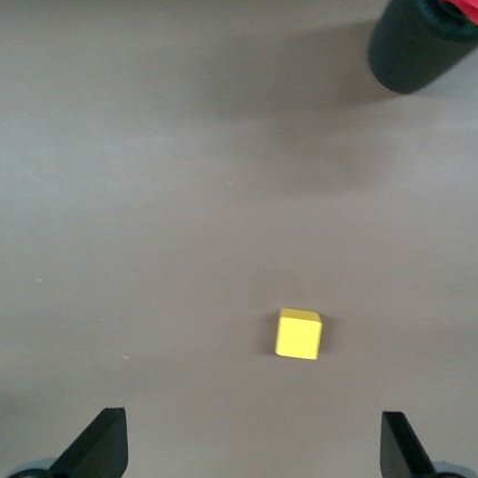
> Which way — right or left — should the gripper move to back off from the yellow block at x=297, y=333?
Left
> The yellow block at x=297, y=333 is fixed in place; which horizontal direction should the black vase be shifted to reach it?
Left
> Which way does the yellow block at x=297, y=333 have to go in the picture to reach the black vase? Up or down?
Up
